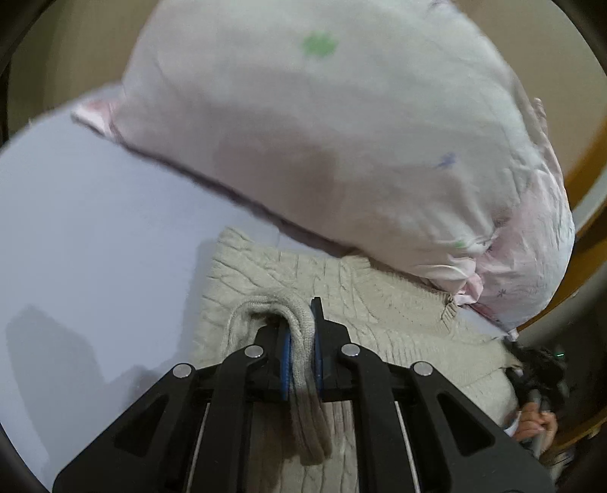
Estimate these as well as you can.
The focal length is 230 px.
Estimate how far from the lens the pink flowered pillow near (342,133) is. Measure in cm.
Approx. 13.8 centimetres

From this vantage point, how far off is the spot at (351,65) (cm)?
Approx. 11.4 centimetres

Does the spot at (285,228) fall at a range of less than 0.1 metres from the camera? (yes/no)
No

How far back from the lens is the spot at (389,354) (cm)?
Approx. 16.6 centimetres

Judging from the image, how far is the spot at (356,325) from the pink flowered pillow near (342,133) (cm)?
Approx. 13.9 centimetres

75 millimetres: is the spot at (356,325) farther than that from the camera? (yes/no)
Yes

